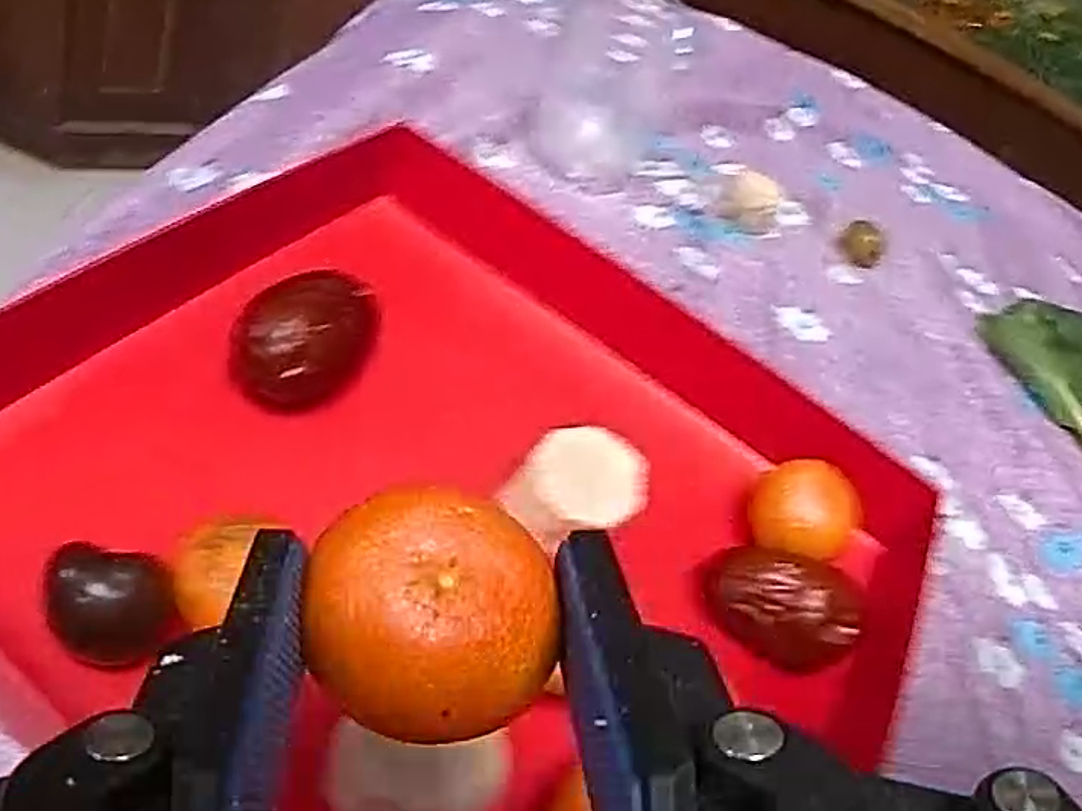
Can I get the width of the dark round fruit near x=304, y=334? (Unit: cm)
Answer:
4.6
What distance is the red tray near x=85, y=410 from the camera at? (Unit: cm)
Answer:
23.4
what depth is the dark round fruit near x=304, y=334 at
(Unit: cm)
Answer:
24.9
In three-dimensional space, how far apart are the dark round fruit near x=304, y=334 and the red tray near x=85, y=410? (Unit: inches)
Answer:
2.5
